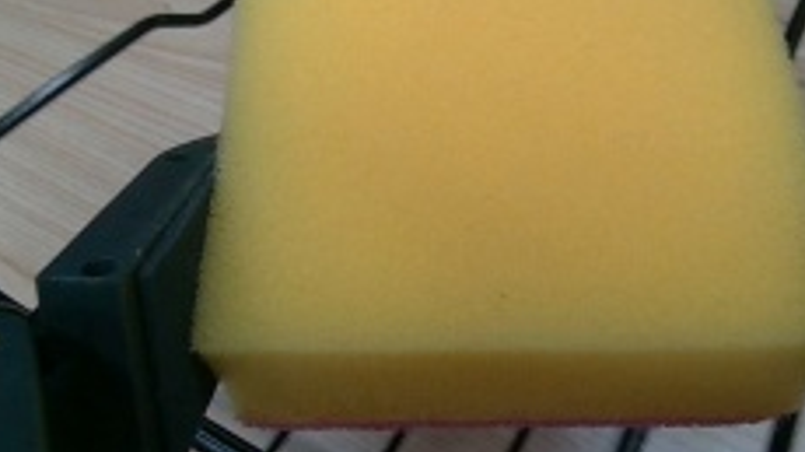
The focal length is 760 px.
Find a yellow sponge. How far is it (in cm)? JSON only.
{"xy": [523, 236], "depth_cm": 7.4}
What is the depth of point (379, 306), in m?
0.071
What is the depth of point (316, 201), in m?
0.076
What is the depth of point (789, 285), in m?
0.073
